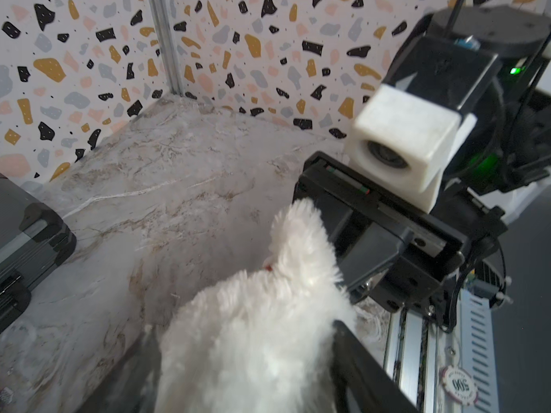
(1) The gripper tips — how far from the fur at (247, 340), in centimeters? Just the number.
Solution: 0.3
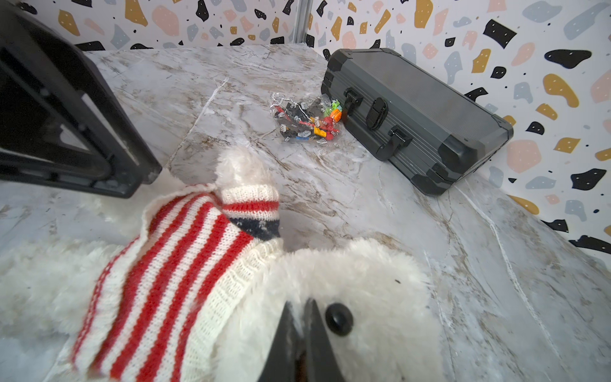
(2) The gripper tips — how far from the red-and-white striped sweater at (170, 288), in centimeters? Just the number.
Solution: 8.0
